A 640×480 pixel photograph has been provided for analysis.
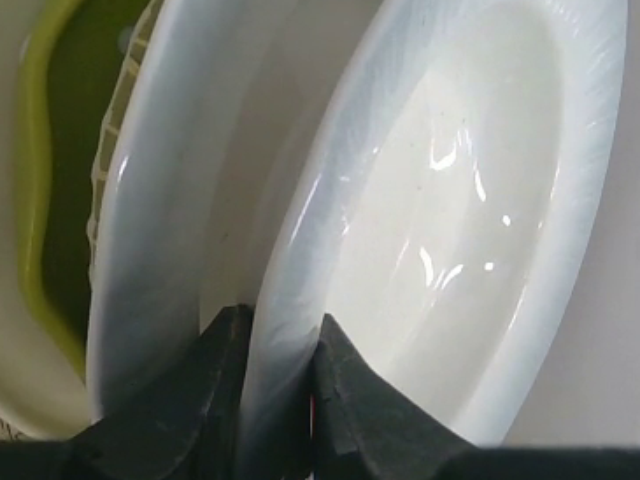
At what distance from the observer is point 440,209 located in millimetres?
185

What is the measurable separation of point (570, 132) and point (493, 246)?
0.129ft

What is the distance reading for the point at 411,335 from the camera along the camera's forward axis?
0.195 meters

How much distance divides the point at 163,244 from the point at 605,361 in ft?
0.657

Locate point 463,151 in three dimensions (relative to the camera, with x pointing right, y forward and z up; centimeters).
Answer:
(3.7, 18.1, 2.3)

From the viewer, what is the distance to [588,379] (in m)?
0.256

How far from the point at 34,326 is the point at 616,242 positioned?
19.7 centimetres

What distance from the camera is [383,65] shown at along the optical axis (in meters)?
0.104

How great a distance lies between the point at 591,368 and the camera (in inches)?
10.09

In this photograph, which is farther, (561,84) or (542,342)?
(542,342)

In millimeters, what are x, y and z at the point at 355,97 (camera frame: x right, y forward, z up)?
(5, 100, 21)

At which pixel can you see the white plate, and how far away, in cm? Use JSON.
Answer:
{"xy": [474, 132], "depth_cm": 17.9}

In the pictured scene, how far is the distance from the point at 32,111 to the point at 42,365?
0.069 metres

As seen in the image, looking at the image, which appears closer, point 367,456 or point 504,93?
point 367,456

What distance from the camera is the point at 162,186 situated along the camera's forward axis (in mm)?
100

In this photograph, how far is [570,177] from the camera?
213 mm

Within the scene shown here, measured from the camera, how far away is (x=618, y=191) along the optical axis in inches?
9.88
